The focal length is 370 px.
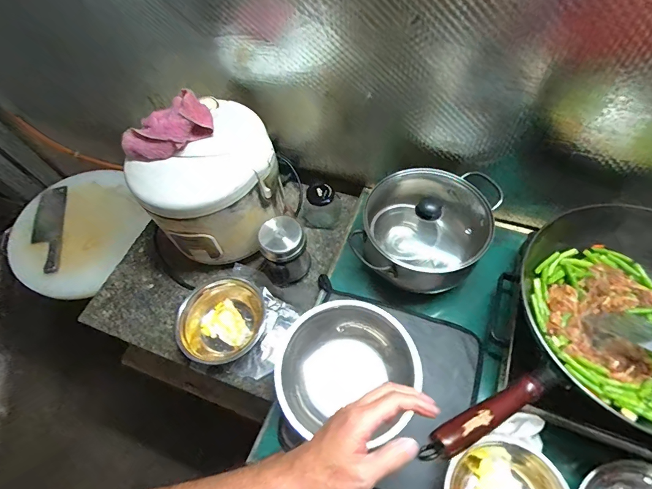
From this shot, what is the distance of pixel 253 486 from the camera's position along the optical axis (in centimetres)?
33.9

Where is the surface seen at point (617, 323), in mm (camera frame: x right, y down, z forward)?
(454, 122, 580)

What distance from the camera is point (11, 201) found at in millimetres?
1637

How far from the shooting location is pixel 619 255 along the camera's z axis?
24.68 inches

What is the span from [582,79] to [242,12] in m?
0.530

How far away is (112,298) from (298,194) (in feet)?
1.512

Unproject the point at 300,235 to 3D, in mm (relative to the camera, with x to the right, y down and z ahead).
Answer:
(-46, -16, 668)

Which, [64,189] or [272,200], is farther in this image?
[64,189]

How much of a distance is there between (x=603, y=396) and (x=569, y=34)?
48.5 centimetres

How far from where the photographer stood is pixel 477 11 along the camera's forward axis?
0.493 metres

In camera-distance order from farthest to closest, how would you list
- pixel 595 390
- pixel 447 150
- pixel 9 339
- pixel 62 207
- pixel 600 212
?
pixel 9 339
pixel 62 207
pixel 447 150
pixel 600 212
pixel 595 390

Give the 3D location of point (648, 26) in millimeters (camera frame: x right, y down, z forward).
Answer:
(385, -261, 445)

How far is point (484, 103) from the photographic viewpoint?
605mm

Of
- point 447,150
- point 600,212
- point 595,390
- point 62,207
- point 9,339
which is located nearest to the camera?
point 595,390

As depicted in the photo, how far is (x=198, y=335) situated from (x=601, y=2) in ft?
2.666

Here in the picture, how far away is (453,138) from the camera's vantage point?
67.4 centimetres

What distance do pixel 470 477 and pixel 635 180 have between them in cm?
53.2

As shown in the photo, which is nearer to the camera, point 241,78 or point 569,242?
point 569,242

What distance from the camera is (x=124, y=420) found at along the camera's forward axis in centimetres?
156.8

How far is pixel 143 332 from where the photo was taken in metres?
0.741

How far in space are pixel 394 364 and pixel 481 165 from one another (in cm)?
40.7

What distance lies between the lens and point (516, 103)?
590 mm

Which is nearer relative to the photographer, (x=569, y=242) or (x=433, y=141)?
(x=569, y=242)
